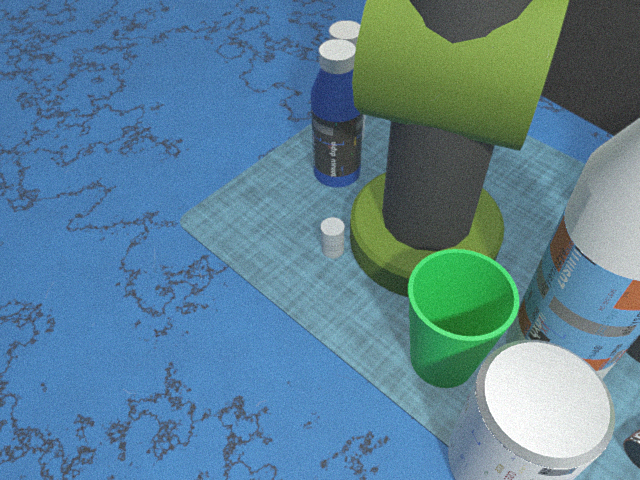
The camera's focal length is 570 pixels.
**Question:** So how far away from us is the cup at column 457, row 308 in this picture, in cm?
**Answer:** 43.7 cm

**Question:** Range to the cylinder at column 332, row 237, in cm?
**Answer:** 48.9 cm

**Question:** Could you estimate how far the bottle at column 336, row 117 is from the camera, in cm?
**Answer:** 49.8 cm

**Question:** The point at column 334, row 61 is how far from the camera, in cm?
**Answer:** 46.4 cm

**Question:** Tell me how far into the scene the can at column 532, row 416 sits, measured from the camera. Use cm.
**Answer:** 30.7 cm

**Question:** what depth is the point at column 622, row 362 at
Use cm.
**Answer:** 44.4 cm

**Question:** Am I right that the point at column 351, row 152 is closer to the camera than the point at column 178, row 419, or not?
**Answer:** no

